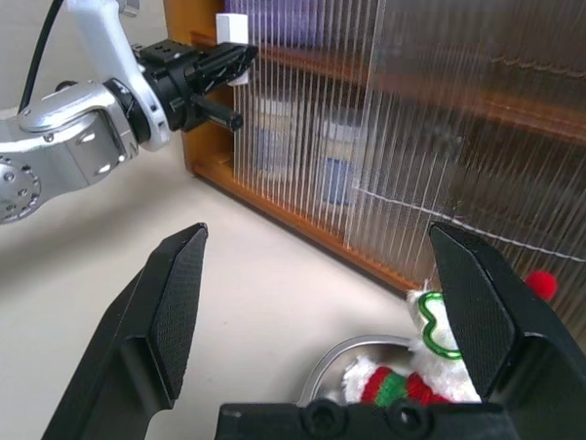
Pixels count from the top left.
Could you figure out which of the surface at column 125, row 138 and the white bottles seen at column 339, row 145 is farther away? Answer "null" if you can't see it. white bottles seen at column 339, row 145
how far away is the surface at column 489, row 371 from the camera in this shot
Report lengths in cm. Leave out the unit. 7.4
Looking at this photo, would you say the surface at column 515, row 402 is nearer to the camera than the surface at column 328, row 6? yes
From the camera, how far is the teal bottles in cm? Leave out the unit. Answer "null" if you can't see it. null
